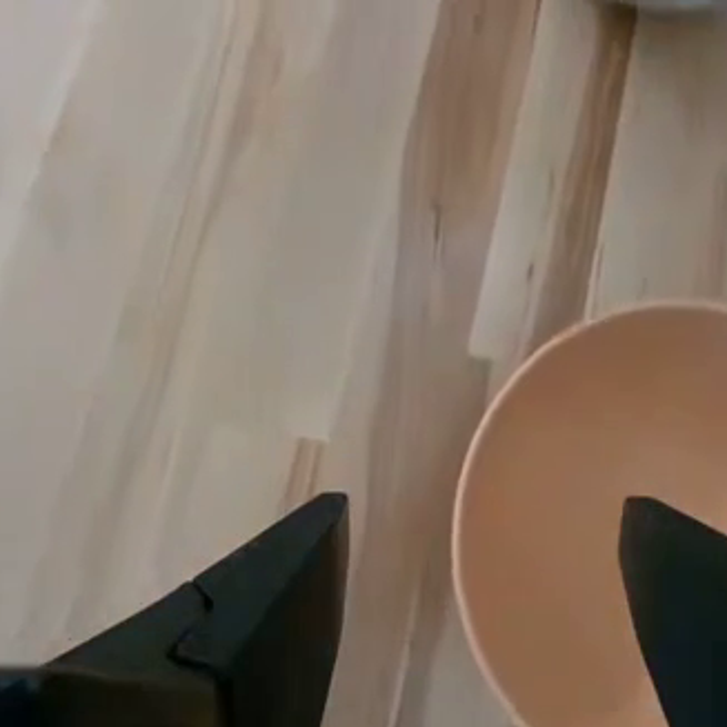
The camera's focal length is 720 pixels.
Would you say the peach bowl at (681,403) is to the left of my fingertips? Answer yes or no.
Answer: No.
Assess: does a 0.4 metres forward motion of the gripper take the fingertips past the peach bowl at (681,403)? Answer yes or no.
Answer: Yes.
